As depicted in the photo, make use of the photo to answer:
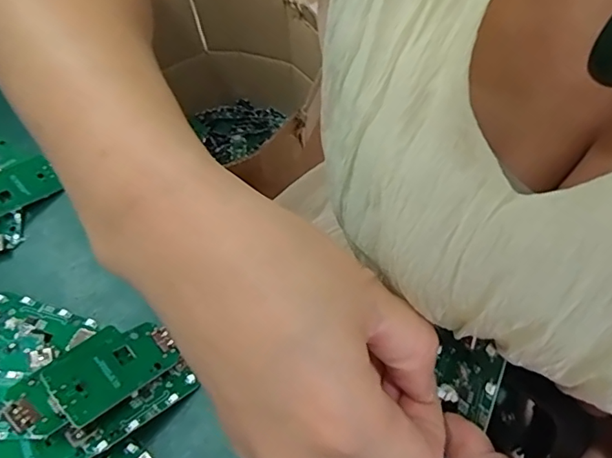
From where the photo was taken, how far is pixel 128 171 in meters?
0.143

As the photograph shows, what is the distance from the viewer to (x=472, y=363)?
181 mm

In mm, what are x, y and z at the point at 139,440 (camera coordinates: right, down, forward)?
(-83, 106, 254)

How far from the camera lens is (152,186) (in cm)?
14.2

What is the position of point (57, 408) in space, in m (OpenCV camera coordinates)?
(-0.111, 0.080, 0.229)

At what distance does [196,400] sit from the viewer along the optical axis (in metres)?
0.263

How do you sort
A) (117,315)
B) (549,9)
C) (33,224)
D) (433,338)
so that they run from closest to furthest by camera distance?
1. (549,9)
2. (433,338)
3. (117,315)
4. (33,224)

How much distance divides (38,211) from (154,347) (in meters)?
0.143

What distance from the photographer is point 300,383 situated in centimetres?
13.0

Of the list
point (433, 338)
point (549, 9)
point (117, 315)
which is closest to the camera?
point (549, 9)

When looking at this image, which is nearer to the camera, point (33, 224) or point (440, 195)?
point (440, 195)

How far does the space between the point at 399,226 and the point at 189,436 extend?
17.3 cm

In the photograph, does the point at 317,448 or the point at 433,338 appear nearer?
the point at 317,448

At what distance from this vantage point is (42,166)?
350mm

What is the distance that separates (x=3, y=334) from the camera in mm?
264

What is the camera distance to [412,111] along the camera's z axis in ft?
0.447

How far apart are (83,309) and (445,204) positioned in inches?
9.32

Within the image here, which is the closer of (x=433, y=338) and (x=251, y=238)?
(x=251, y=238)

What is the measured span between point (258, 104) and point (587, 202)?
3.273 feet

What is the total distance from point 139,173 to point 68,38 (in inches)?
2.60

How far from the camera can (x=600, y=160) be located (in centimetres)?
13.3

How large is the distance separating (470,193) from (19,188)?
1.033 ft

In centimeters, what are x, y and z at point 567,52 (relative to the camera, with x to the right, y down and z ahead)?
(6.9, -4.7, 12.9)
